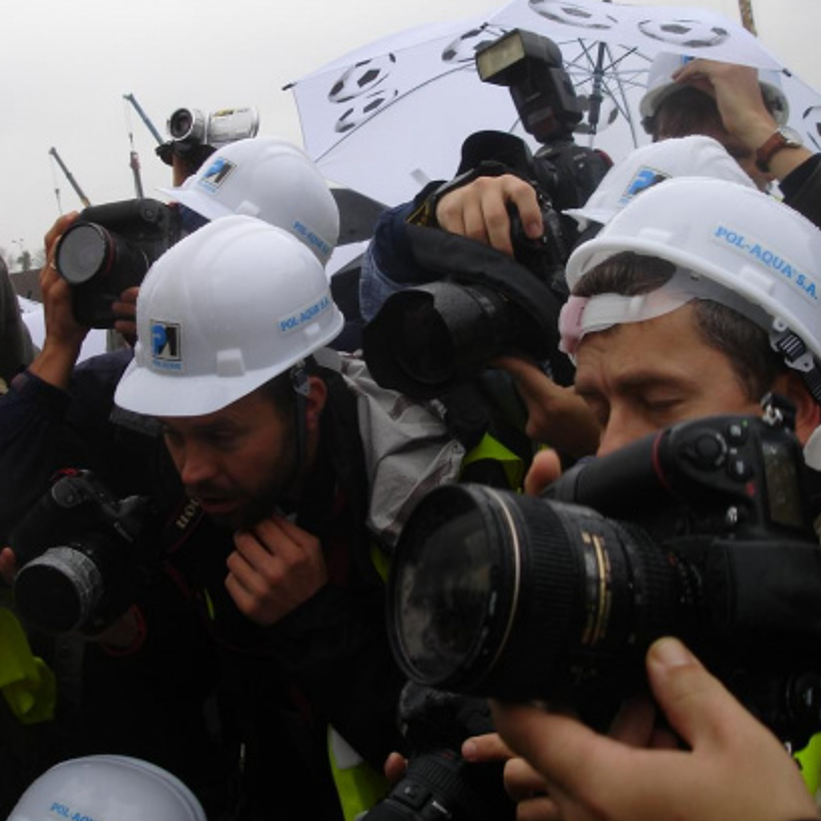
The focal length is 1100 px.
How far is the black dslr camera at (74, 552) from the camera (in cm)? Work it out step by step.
Edges: (82, 470), (82, 633)
Actual size ≈ 32.4 cm
Size in the image = 633 − 470 = 163 px
Depth = focal length × actual size ÷ size in the image = 1100 × 32.4 ÷ 163 = 218.7 cm
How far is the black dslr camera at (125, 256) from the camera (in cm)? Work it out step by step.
Edges: (171, 205), (80, 323)
Actual size ≈ 34.3 cm
Size in the image = √((171 − 80)² + (323 − 205)²) = 149 px
Depth = focal length × actual size ÷ size in the image = 1100 × 34.3 ÷ 149 = 253.2 cm
